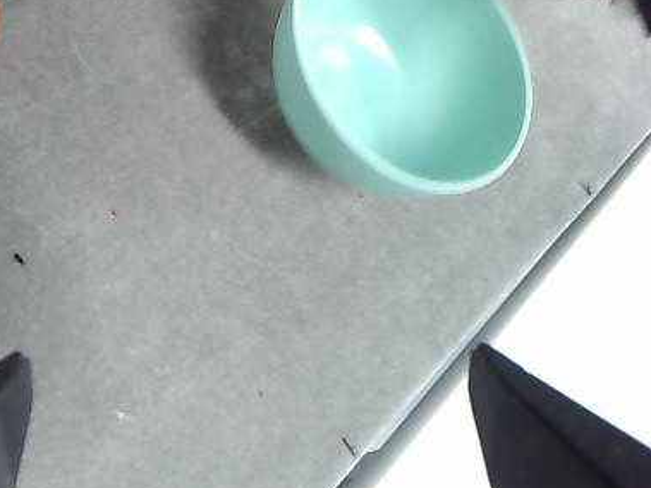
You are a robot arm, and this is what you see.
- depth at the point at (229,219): 34.6 cm.
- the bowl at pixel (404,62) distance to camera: 38.8 cm.
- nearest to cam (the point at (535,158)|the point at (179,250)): The point at (179,250).
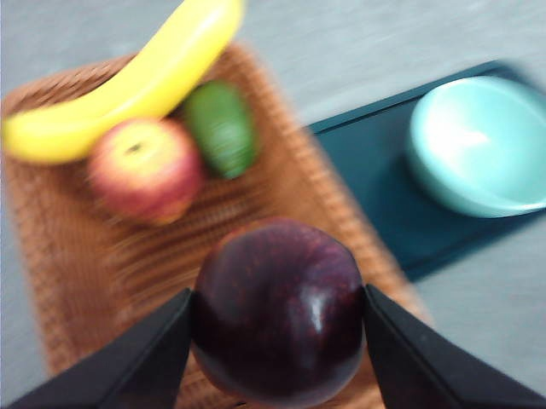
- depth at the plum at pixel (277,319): 10.1 cm.
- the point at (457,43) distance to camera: 44.0 cm.
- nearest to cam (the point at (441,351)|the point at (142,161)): The point at (441,351).
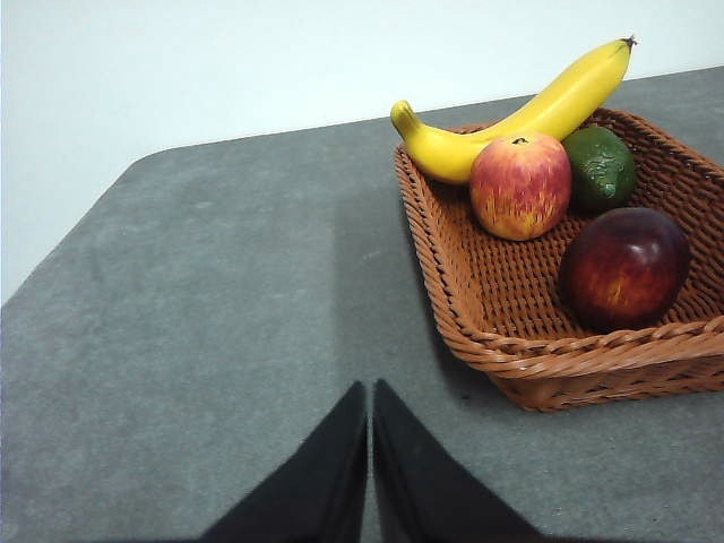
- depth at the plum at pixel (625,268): 25.6 cm.
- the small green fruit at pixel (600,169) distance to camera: 36.2 cm.
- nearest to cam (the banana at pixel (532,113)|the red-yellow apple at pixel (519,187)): The red-yellow apple.
